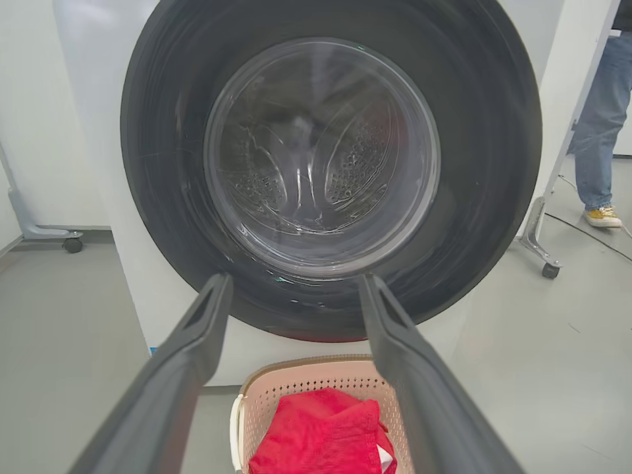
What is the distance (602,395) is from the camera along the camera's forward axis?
2.175ft

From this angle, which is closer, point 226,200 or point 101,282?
point 226,200

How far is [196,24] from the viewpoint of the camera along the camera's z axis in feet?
1.019

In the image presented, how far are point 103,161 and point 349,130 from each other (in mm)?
315

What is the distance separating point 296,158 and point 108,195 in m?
0.252

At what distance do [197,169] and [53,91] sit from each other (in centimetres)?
69.7

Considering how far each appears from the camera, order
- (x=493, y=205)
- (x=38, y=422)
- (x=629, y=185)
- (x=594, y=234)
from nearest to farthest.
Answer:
(x=493, y=205) < (x=38, y=422) < (x=594, y=234) < (x=629, y=185)

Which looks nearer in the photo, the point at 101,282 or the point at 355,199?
the point at 355,199

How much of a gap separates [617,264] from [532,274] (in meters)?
0.363

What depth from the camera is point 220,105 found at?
38.1 cm

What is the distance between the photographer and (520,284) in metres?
1.012

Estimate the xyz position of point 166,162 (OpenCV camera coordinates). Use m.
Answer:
(-0.180, -0.089, 0.378)

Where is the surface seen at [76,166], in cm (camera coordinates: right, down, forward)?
(-69.0, -20.3, 88.1)

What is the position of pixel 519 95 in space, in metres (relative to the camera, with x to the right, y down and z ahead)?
(0.195, -0.135, 0.310)

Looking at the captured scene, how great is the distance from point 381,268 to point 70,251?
1036mm

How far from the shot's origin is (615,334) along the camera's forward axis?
83.4cm

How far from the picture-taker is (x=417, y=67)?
348 millimetres

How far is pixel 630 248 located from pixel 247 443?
158.9 centimetres

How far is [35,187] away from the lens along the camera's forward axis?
90.2 cm

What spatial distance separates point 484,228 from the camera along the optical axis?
0.361m

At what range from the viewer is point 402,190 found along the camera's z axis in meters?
0.445

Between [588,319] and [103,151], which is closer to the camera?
[103,151]

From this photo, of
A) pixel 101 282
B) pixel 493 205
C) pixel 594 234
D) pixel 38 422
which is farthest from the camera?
pixel 594 234
